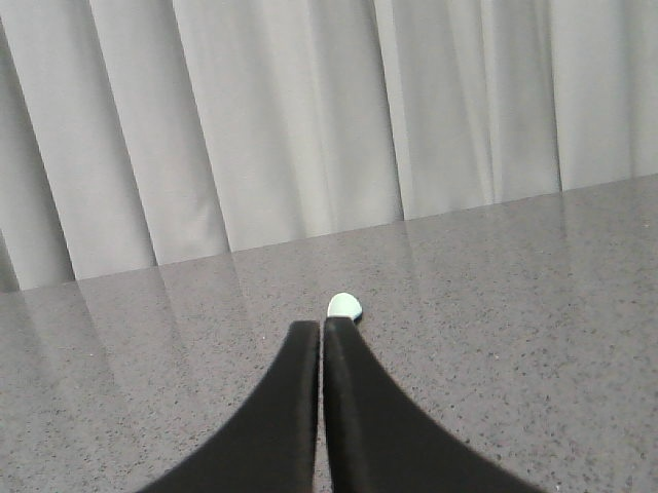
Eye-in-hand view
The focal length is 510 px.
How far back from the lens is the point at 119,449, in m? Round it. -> 0.36 m.
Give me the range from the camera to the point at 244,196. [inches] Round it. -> 31 in.
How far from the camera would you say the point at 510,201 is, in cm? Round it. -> 75 cm.
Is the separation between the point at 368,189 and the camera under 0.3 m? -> No.
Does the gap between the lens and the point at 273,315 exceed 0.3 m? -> Yes.
